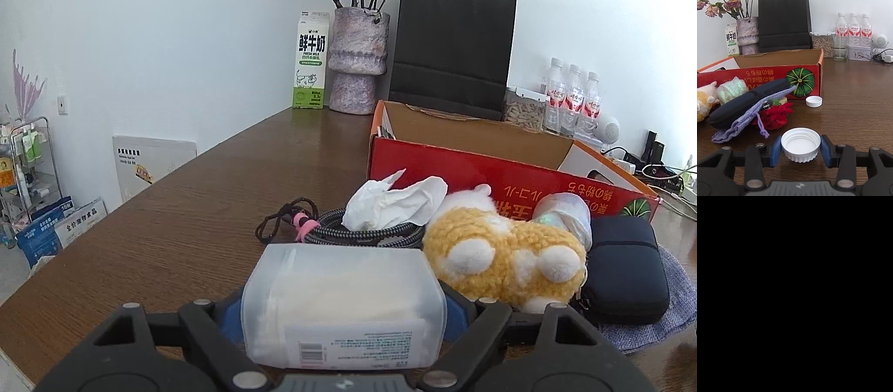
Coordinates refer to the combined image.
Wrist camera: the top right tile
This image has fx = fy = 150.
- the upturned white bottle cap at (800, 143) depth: 13.3 cm
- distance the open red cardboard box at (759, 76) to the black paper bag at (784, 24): 48.3 cm
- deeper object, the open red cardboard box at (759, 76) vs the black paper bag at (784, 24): the black paper bag
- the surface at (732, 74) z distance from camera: 30.7 cm
